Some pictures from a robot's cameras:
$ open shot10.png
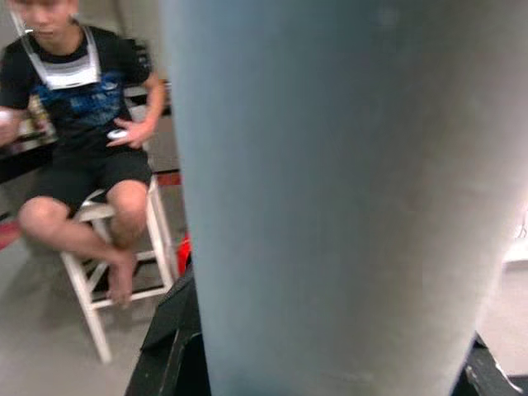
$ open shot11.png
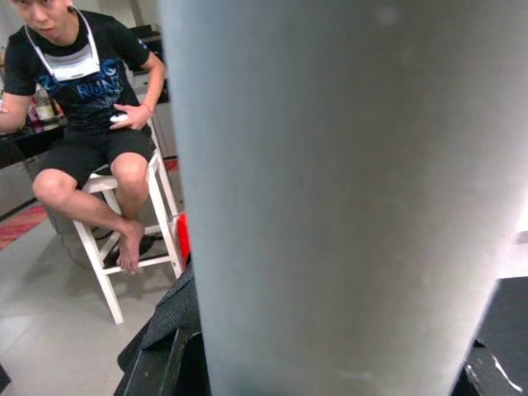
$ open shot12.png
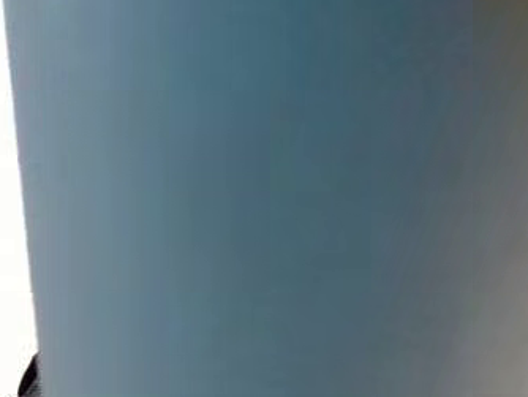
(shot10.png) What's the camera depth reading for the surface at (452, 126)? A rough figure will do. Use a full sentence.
The distance between the camera and the surface at (452, 126) comes out to 4 centimeters.
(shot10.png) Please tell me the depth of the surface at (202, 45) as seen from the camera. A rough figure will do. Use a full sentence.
Seen from the camera, the surface at (202, 45) lies at a depth of 5 centimeters.
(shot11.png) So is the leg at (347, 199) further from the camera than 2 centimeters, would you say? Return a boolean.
True
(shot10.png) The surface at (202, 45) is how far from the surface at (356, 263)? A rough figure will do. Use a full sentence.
The surface at (356, 263) and the surface at (202, 45) sit about 4 centimeters from each other.
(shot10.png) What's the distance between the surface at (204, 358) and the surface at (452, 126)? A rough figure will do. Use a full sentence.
The real-world distance between the surface at (204, 358) and the surface at (452, 126) is approximately 6 centimeters.
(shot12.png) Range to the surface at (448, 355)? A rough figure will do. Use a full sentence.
The surface at (448, 355) appears at a camera distance of 5 centimeters.
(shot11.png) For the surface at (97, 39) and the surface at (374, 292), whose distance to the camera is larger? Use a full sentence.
Of the two, the surface at (97, 39) and the surface at (374, 292), the farther is the surface at (97, 39).
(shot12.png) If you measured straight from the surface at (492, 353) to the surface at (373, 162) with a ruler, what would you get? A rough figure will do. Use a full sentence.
In the real scene, the surface at (492, 353) and the surface at (373, 162) are separated by 2 centimeters, point to point.
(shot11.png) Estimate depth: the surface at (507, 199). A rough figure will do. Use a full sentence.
From where the picture was taken, the surface at (507, 199) is about 5 centimeters away.
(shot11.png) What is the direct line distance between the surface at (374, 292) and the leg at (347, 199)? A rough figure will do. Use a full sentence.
The leg at (347, 199) lies at a distance from the surface at (374, 292) of about 2 centimeters.
